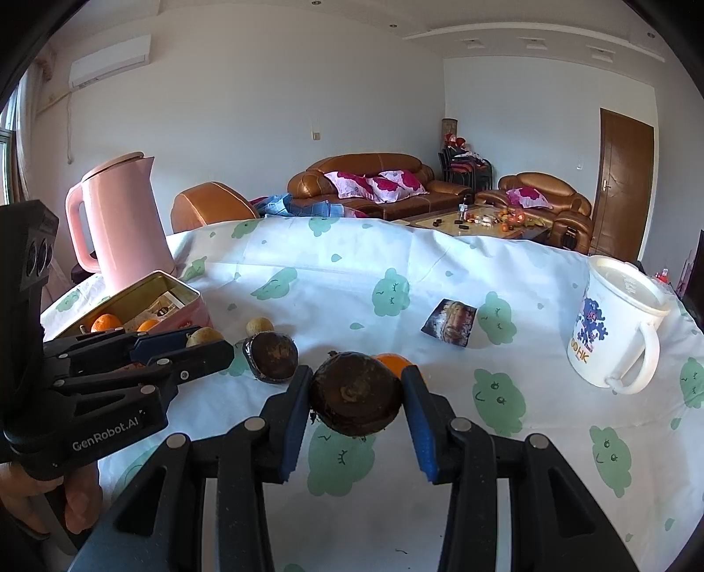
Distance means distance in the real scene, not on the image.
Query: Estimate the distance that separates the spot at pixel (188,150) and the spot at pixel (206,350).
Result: ~2.543 meters
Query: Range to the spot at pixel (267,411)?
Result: ~0.085 meters
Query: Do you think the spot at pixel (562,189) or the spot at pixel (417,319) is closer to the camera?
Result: the spot at pixel (417,319)
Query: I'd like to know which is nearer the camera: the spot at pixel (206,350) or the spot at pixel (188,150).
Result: the spot at pixel (206,350)
